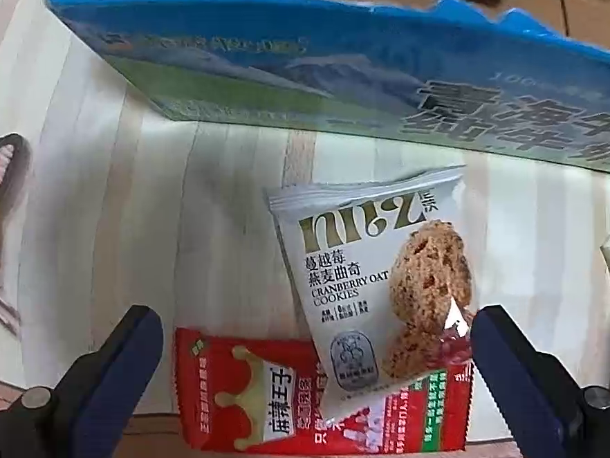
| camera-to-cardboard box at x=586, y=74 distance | 8.8 centimetres |
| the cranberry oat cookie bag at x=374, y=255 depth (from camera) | 18.0 centimetres |
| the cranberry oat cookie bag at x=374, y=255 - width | 7.5 centimetres |
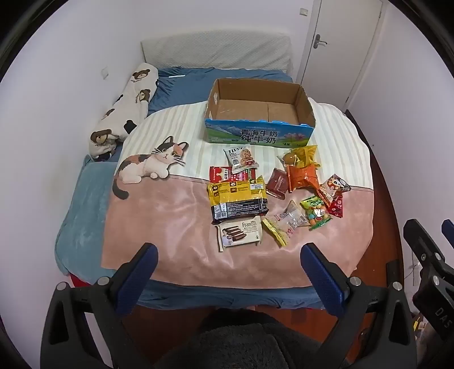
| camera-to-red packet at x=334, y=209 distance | 35.8 centimetres |
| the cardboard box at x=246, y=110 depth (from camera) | 50.5 centimetres |
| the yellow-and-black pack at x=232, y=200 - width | 8.0 centimetres |
